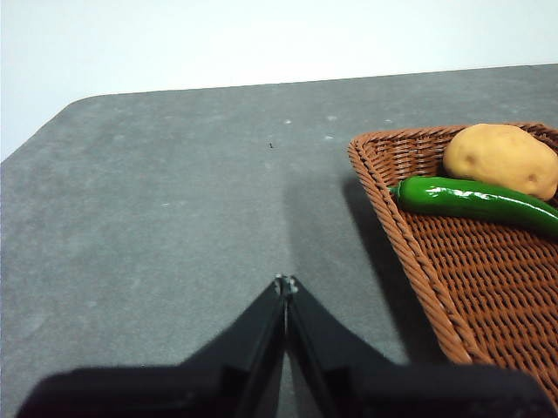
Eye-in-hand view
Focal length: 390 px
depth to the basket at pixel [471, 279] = 11 inches
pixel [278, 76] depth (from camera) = 29 inches
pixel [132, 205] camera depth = 16 inches
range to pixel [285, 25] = 27 inches
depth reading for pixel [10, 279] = 12 inches
